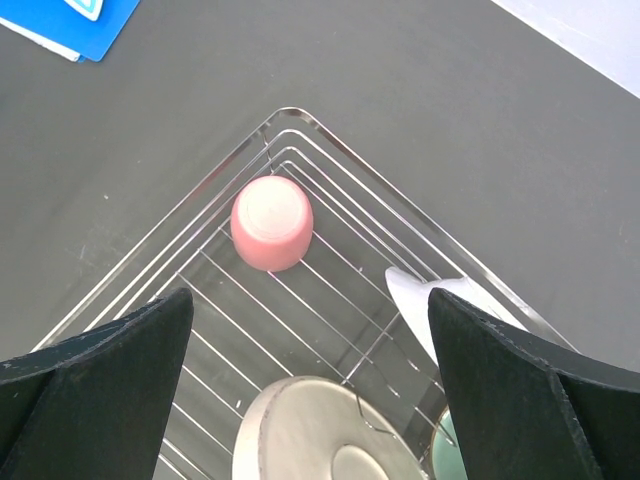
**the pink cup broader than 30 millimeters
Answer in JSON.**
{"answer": true}

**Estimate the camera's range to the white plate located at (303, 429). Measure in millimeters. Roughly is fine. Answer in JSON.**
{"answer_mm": 287}

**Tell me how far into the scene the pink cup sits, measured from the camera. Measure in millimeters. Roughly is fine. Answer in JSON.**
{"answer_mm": 288}

